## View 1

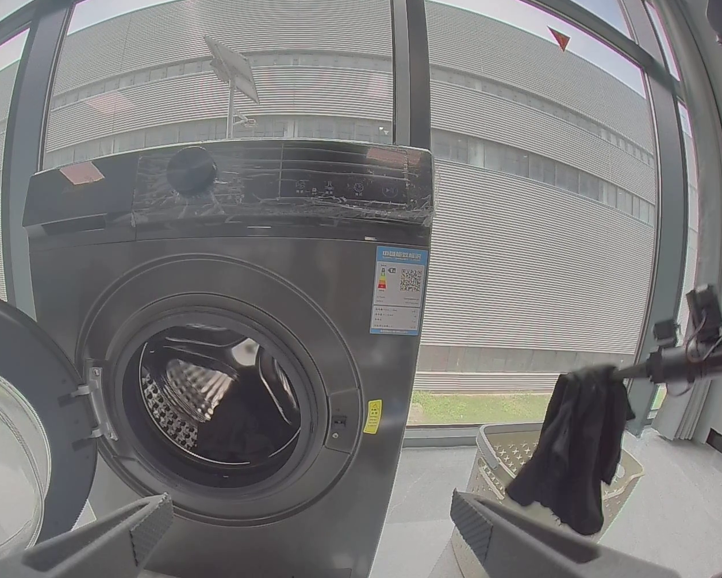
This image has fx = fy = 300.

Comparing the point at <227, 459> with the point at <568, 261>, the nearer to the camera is the point at <227, 459>.
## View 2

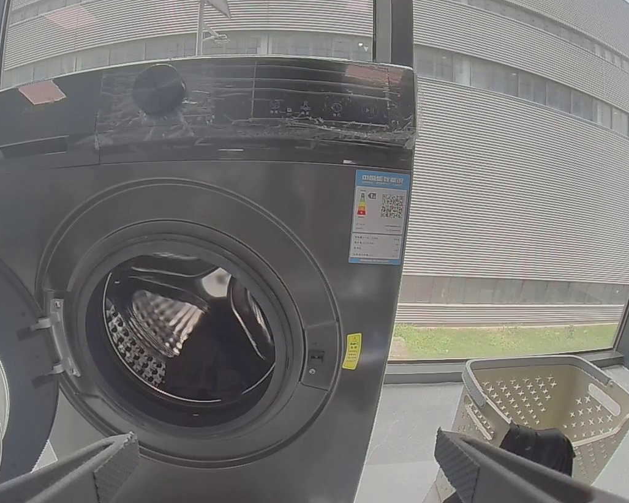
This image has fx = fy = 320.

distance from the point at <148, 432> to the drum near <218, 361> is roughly 17.4cm
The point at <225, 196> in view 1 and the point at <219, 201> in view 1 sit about 0.8cm from each other.
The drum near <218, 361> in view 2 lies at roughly 53.3cm from the camera.
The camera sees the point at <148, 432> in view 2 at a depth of 42.7cm.
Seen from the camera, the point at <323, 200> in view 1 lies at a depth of 35.0cm.
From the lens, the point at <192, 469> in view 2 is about 44.2cm away.
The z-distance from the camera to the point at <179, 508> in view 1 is 37.1cm.
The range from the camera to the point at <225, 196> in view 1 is 33.2cm.
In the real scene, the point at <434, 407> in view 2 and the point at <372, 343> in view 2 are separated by 79.4cm, point to point.
